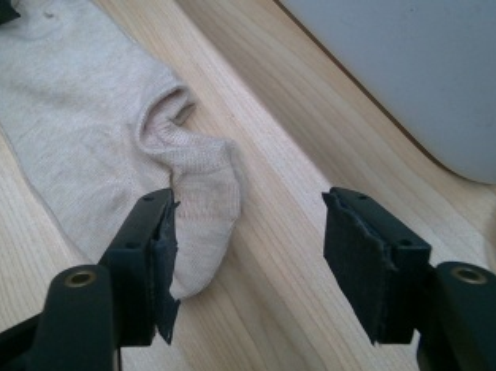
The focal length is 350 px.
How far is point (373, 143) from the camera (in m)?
0.163
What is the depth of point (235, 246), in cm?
14.9
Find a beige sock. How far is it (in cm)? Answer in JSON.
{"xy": [89, 102], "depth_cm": 17.3}
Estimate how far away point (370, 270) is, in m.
0.076
